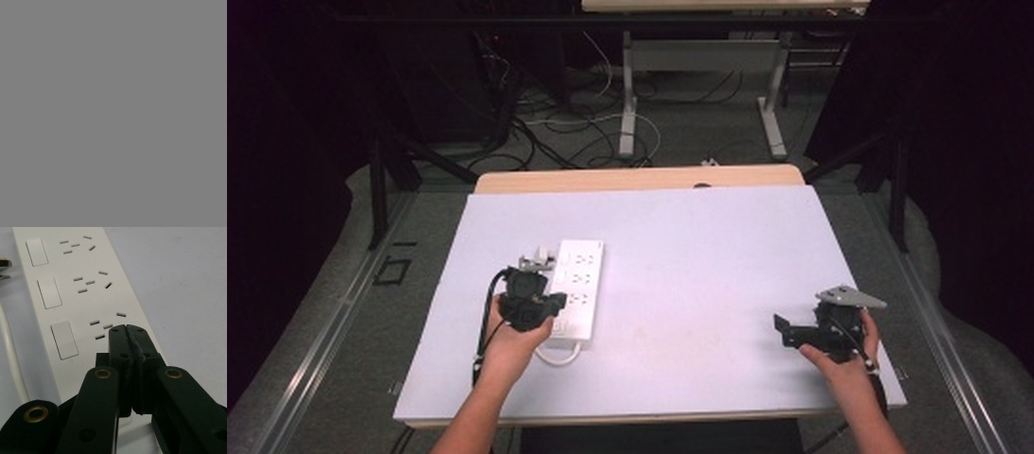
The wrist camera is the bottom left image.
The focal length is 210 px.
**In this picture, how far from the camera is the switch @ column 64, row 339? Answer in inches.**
roughly 6.0 inches

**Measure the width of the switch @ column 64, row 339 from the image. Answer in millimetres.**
roughly 13 millimetres

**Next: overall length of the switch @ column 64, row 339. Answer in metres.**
roughly 0.027 metres

